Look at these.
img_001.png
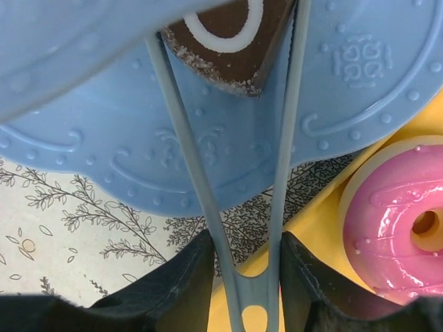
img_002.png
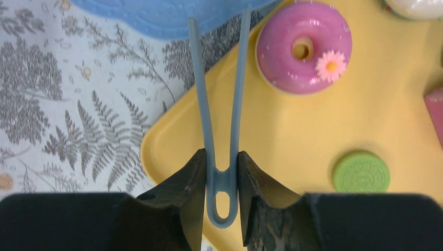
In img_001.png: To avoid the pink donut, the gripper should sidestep left.
